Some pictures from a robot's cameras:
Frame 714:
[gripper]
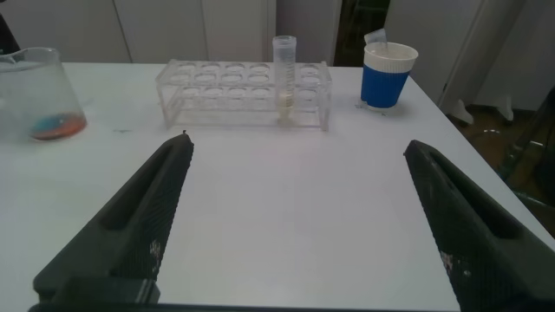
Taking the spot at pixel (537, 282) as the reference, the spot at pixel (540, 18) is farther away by 1418 mm.
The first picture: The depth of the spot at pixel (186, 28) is 1287 mm.
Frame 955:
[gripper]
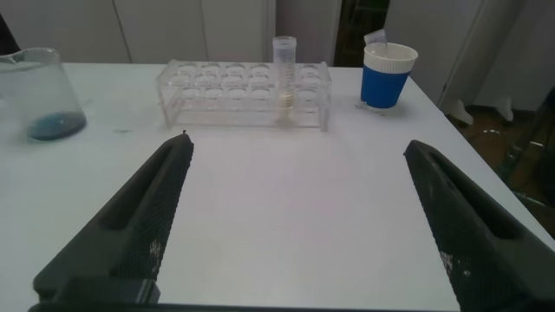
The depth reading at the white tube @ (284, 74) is 377 mm.
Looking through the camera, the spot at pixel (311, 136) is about 404 mm away.
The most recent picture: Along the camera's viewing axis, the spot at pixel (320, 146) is 386 mm out.
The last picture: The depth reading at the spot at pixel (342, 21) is 2585 mm.
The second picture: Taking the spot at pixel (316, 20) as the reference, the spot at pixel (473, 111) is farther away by 663 mm.
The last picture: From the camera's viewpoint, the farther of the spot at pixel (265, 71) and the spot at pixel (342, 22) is the spot at pixel (342, 22).
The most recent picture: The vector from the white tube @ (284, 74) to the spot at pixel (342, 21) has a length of 2567 mm.
